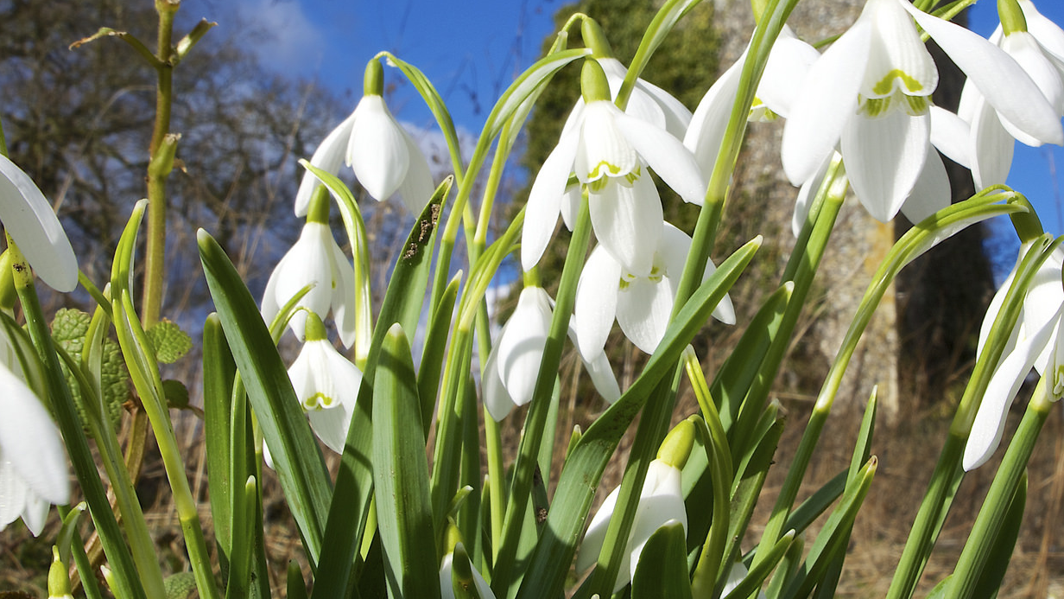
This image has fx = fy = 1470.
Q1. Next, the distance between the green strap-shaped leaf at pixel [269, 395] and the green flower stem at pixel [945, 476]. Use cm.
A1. approx. 10.5 centimetres

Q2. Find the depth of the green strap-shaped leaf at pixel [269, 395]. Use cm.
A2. approx. 22.8 centimetres

